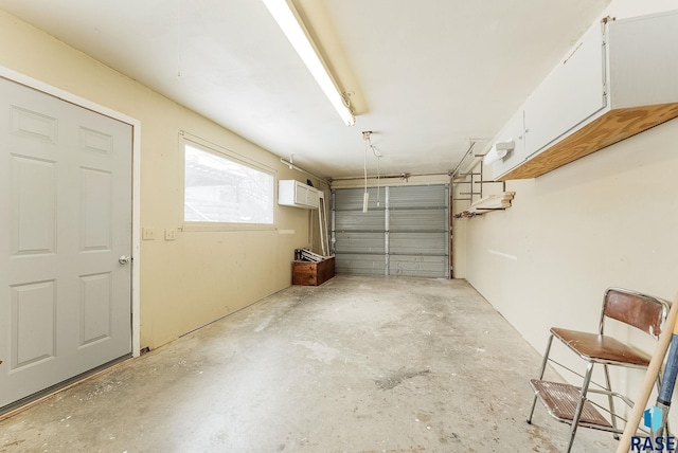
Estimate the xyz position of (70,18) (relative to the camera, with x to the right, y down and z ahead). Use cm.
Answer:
(-178, -138, 178)

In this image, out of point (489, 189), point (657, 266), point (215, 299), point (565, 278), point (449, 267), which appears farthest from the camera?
point (449, 267)

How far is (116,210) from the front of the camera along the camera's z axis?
92.7 inches

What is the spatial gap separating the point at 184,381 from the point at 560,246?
3243mm

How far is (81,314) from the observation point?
2129 millimetres

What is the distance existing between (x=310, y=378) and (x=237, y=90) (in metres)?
2.75

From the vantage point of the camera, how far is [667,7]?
1277 millimetres

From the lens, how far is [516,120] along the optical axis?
2.20m

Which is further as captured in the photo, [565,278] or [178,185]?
[178,185]

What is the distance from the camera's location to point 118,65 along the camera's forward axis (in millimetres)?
2271

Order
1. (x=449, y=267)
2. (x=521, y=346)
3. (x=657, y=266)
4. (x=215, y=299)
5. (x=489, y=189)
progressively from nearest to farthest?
(x=657, y=266), (x=521, y=346), (x=215, y=299), (x=489, y=189), (x=449, y=267)

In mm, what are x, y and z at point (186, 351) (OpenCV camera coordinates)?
(-1499, 1238, 2643)

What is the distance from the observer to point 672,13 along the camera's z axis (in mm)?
1101

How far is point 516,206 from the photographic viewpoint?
3.17 metres

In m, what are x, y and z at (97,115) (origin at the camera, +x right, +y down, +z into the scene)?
(-2.01, -0.92, 2.23)

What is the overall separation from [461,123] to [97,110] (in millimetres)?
3860

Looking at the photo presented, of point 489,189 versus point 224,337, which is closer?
point 224,337

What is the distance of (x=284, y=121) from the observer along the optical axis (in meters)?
3.42

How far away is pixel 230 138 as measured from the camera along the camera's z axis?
3.82 metres

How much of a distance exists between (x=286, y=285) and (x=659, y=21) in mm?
5480

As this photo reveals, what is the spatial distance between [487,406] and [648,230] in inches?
55.7

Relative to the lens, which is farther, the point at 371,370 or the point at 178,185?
the point at 178,185

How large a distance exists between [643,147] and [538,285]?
159cm
